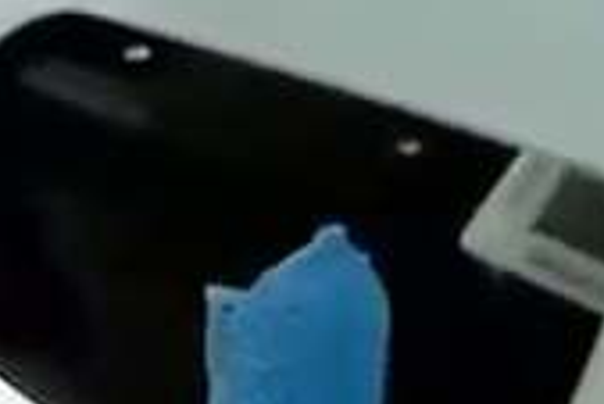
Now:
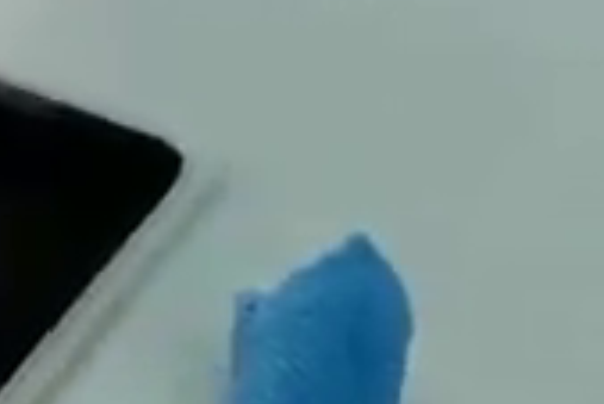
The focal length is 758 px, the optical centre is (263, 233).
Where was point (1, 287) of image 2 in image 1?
[452, 335]
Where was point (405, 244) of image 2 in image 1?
out of view
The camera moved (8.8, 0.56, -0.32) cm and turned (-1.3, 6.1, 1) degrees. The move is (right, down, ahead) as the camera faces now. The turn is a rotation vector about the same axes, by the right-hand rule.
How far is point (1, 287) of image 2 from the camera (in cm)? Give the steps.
Match in image 1: (452, 335)
Lens distortion: too large to triangulate
Depth ≈ 17.4 cm
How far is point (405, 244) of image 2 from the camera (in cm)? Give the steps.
Match in image 1: out of view, so can't triangulate
Depth ≈ 18.7 cm
